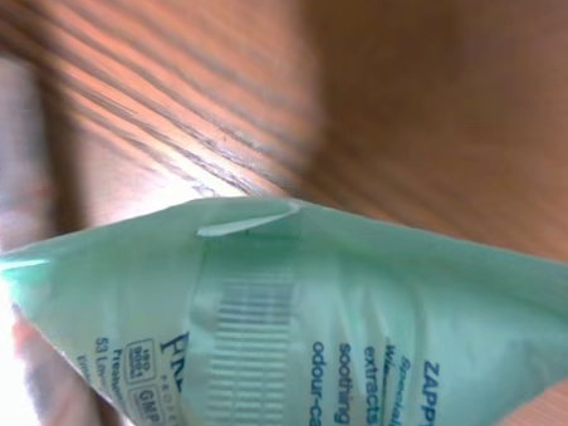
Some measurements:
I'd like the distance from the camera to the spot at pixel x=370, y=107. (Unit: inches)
7.8 in.
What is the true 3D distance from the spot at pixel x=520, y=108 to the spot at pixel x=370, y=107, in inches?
3.0 in.
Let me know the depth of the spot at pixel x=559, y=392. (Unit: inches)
10.1 in.
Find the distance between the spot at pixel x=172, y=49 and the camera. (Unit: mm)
189 mm.
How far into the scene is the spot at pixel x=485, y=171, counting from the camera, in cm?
20.9 cm.
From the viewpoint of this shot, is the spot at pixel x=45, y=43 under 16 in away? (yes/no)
Yes.
